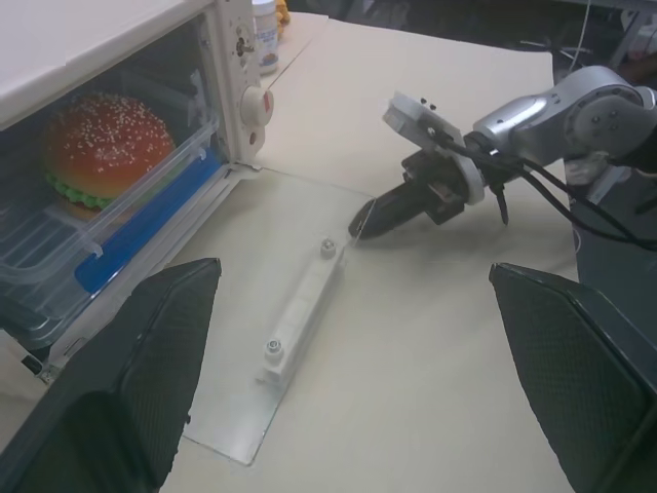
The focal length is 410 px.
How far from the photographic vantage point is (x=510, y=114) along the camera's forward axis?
324 millimetres

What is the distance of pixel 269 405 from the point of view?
0.27 metres

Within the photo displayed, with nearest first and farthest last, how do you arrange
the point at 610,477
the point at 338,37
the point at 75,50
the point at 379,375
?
the point at 610,477
the point at 75,50
the point at 379,375
the point at 338,37

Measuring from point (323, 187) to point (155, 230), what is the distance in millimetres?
169

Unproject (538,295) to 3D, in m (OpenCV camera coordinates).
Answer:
(0.043, 0.010, 0.082)

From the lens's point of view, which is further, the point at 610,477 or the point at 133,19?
the point at 133,19

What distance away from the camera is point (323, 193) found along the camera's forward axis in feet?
1.31

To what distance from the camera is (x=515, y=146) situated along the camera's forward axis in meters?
0.32

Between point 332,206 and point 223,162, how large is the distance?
11.1 centimetres

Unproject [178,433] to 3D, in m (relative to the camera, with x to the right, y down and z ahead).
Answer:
(-0.028, 0.035, 0.076)

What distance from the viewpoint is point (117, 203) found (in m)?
0.26

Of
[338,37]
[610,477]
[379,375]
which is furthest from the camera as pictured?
[338,37]

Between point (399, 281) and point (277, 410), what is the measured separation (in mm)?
138

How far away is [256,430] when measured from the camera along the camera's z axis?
0.26 m

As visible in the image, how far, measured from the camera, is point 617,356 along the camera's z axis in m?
0.06

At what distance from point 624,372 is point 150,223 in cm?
30.0

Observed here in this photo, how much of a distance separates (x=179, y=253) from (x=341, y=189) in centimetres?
16.5

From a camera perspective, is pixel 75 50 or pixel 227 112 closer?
pixel 75 50

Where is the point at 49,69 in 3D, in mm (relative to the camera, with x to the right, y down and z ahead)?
(-128, -83, 184)

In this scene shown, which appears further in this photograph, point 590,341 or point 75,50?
point 75,50

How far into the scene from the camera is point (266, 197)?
397 millimetres

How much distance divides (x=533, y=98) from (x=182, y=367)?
1.144 feet

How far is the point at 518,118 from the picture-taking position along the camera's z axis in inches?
12.57
